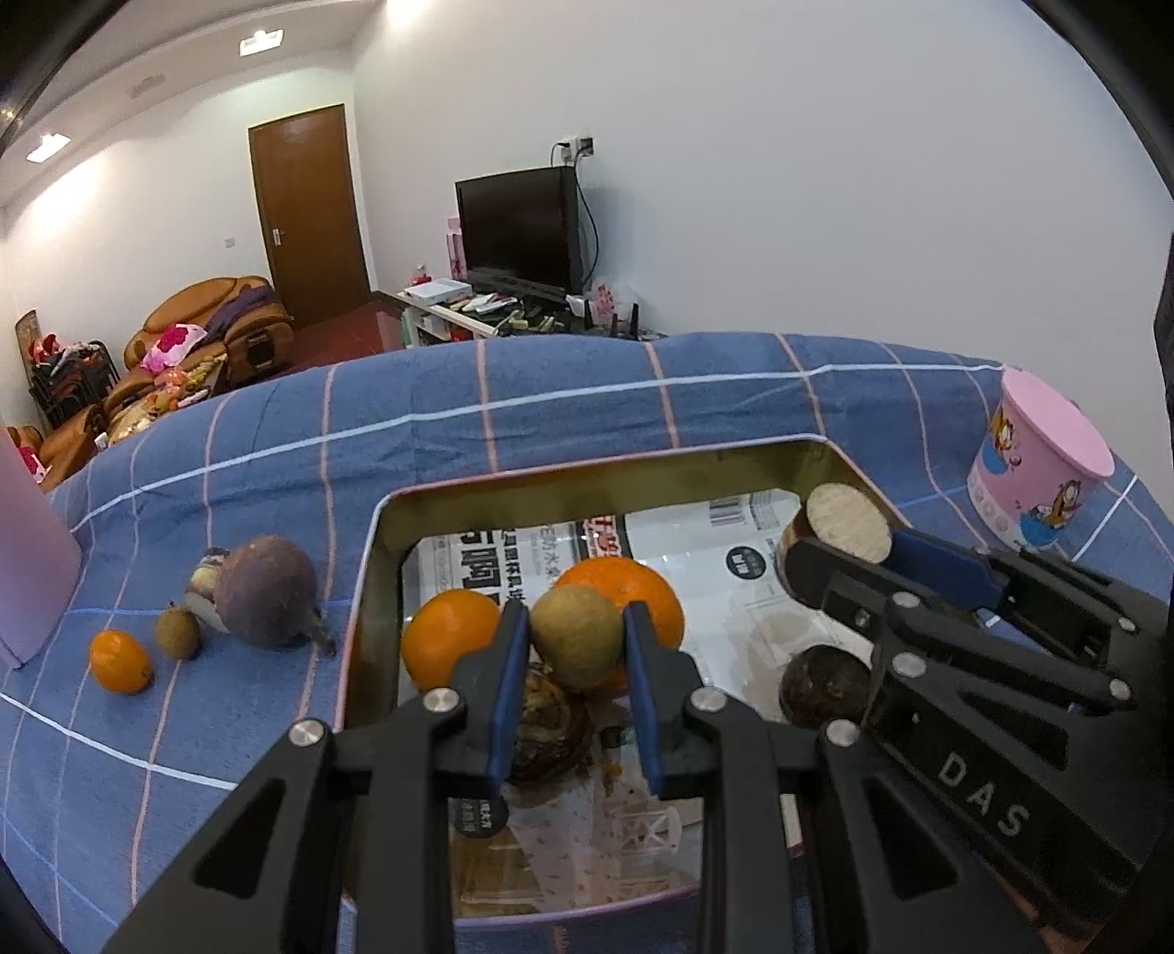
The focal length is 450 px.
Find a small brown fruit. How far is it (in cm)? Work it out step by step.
Position in the image: (577, 627)
Endpoints: (541, 658), (616, 609)
Apparent size = √((616 - 541)² + (658 - 609)²) = 90 px
Physical size ≈ 2.3 cm
Distance from the camera = focal length · physical size / apparent size = 450 · 2.3 / 90 = 11.5 cm
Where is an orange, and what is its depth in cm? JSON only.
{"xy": [454, 624], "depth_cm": 13.6}
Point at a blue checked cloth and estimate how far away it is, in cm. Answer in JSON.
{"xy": [299, 439], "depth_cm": 20.9}
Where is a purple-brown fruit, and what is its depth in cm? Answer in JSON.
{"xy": [266, 588], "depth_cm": 14.3}
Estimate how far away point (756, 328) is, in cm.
106.7
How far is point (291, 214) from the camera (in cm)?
272.1
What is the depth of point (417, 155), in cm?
203.1
